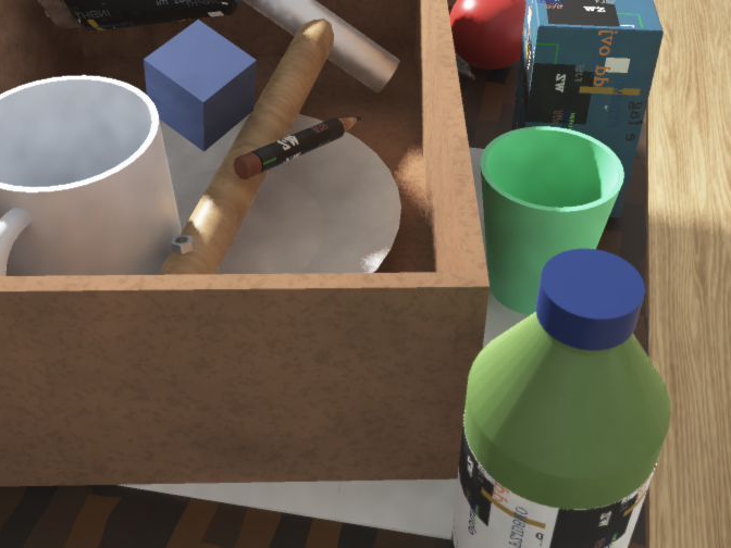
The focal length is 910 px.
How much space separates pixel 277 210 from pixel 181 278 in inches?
8.37

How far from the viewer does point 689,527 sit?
1.23 metres

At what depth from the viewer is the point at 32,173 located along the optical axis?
19.26 inches

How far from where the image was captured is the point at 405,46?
0.68m

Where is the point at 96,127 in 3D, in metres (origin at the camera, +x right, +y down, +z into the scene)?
(-0.142, -0.077, 0.486)

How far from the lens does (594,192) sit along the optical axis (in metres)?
0.47

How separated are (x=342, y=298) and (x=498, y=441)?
83 millimetres

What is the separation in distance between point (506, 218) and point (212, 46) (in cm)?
18.8

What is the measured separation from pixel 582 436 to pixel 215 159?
364 millimetres

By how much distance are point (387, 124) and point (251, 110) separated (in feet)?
0.38

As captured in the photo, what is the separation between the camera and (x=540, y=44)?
1.549 ft

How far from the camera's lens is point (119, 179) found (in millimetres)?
416

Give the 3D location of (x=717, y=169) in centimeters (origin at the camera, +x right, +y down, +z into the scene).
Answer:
(71.4, -21.3, 183.2)

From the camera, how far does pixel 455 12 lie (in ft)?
2.14

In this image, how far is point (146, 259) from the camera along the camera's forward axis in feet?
1.49

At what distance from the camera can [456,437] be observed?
15.37 inches

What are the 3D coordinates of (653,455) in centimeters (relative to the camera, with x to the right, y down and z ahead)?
(8.9, 5.6, 28.1)
